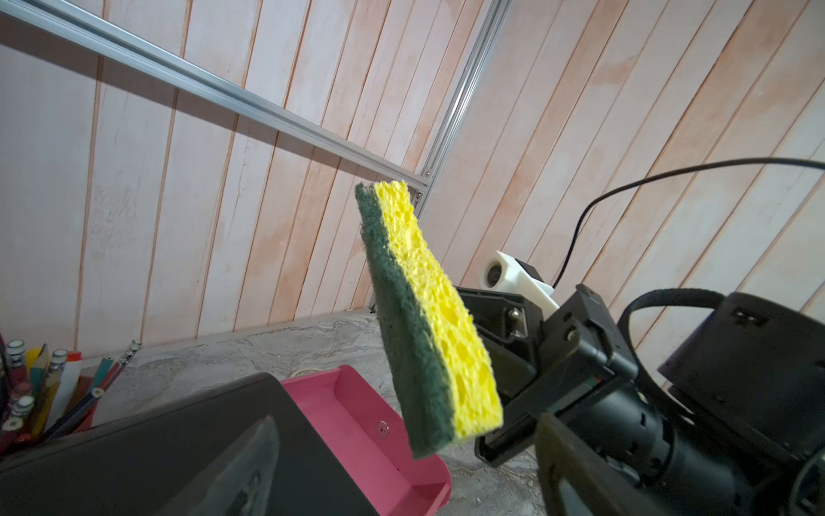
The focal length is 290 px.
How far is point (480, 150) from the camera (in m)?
0.72
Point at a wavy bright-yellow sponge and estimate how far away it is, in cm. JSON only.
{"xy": [456, 413], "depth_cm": 7.4}
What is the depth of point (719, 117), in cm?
50.3
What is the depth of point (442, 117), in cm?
74.3
